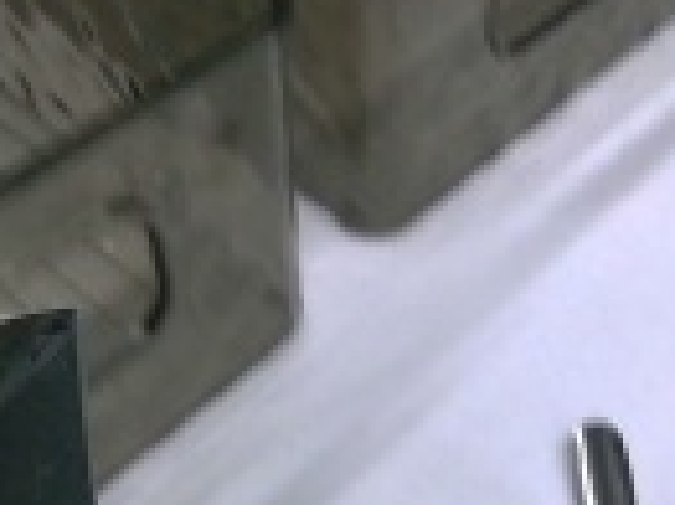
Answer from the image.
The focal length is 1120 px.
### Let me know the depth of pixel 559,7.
approx. 25.4 cm

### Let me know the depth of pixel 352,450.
approx. 21.3 cm

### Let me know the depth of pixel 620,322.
approx. 23.1 cm

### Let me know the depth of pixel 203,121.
approx. 17.3 cm

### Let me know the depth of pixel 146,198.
approx. 17.3 cm

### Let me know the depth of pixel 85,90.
approx. 24.8 cm

